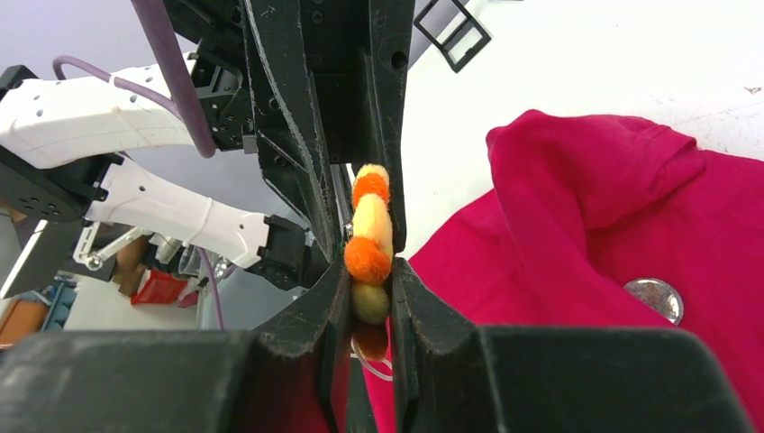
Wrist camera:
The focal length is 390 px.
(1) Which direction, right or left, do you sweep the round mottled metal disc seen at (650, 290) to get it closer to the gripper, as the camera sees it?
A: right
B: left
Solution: B
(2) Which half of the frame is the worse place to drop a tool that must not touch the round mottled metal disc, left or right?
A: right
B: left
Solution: A
